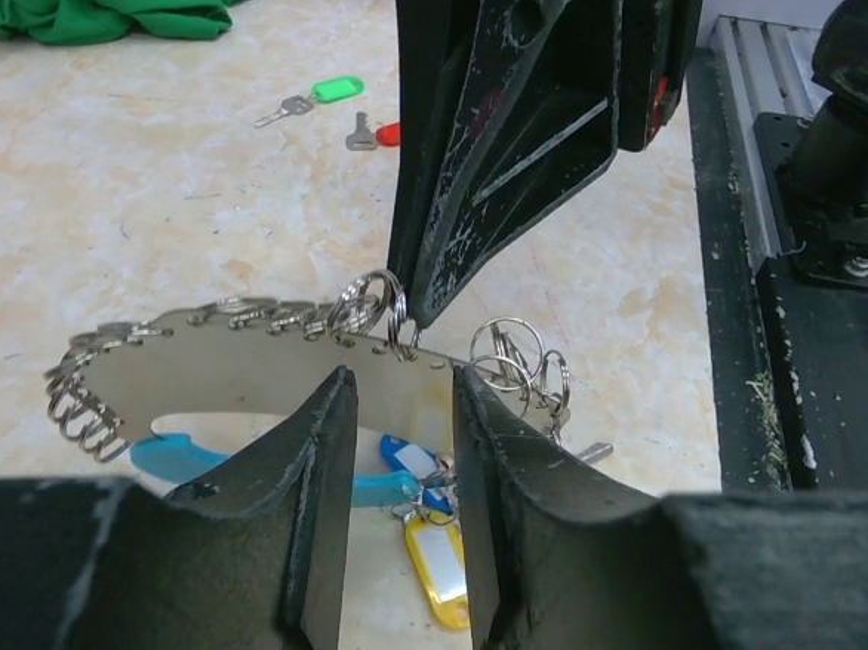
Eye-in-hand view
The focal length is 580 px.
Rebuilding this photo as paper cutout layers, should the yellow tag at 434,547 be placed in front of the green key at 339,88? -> yes
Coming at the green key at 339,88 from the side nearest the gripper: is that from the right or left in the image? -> right
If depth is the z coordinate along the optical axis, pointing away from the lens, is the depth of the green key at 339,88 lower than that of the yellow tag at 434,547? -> no
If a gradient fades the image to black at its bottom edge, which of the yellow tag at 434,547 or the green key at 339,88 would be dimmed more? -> the yellow tag
